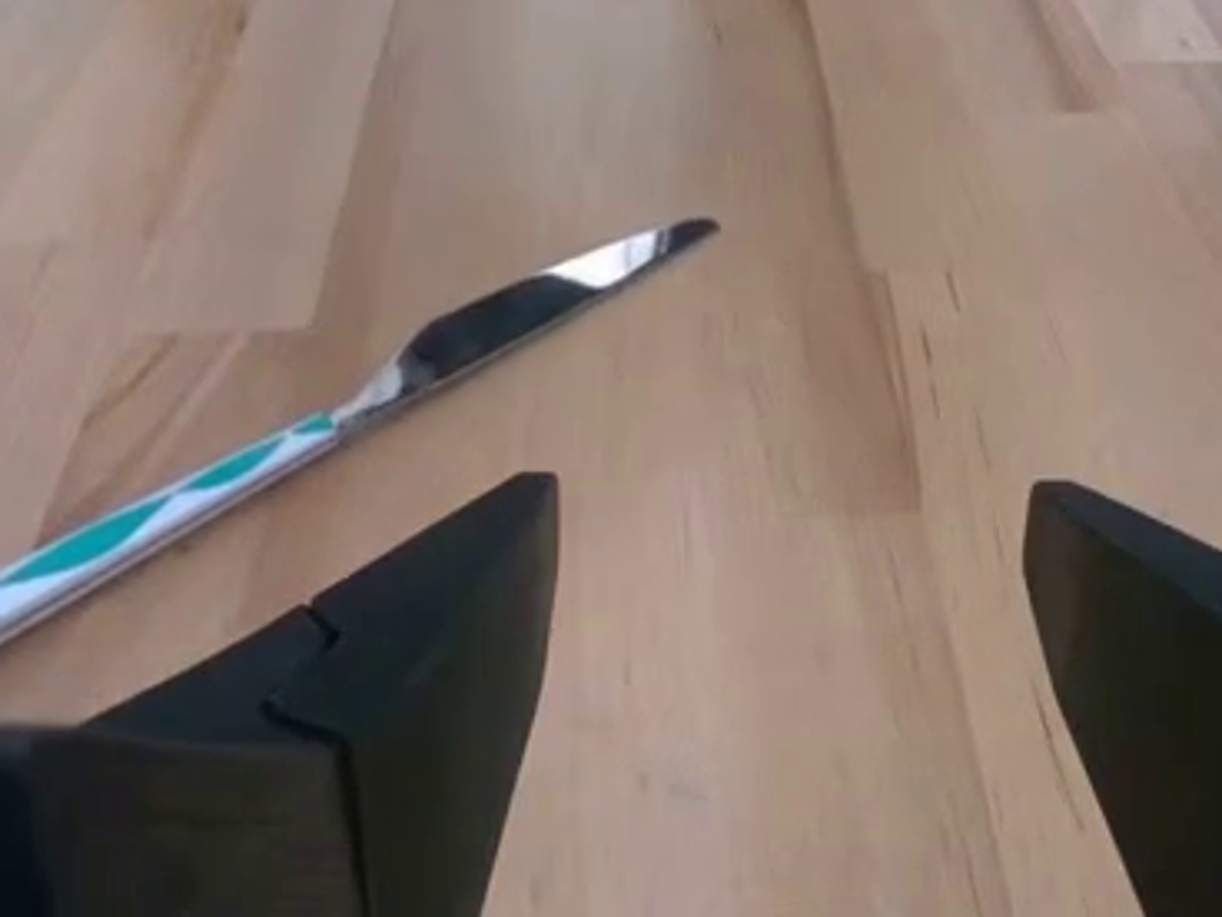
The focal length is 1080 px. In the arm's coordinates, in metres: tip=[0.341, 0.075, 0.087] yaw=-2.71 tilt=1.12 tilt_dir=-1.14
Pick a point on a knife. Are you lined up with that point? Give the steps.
Knife: at (224, 503)
Spot straight below the gripper: (769, 859)
Error right in the picture ≈ -0.113 m
Error up in the picture ≈ 0.068 m
Picture right, in the arm's axes = (cos(yaw), sin(yaw)) = (cos(-2.71), sin(-2.71)) = (-0.908, -0.418)
Picture up, in the arm's axes = (-sin(yaw), cos(yaw)) = (0.418, -0.908)
Move = error right * picture right + error up * picture up = -0.113 * (-0.908, -0.418) + 0.068 * (0.418, -0.908) = (0.131, -0.015) m
Target = tip + move = (0.341, 0.075) + (0.131, -0.015) = (0.472, 0.060) m
Length of the move = sqrt(0.131^2 + (-0.015)^2) = 0.132 m
Lined up (within 0.02 m)? 0.132 >= 0.02, so no
